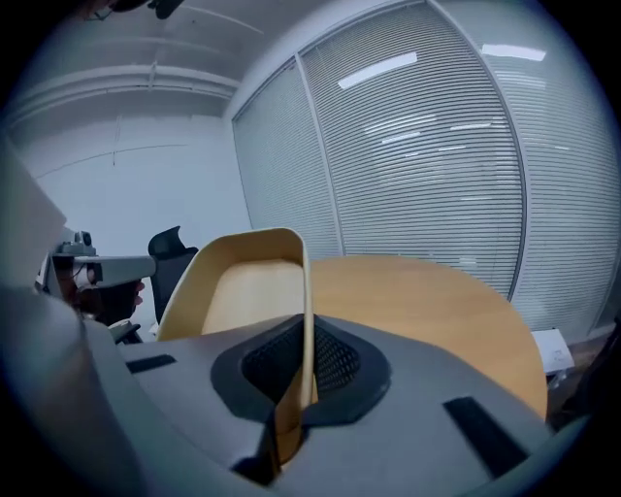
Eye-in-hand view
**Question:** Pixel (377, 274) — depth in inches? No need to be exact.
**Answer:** 22

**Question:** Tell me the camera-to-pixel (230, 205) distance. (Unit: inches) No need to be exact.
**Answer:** 59

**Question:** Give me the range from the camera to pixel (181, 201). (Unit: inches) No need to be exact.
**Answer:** 47

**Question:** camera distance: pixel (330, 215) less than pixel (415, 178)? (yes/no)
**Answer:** No

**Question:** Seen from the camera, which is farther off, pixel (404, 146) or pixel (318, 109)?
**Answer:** pixel (318, 109)

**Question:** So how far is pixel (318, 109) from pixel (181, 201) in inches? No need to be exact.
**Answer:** 60

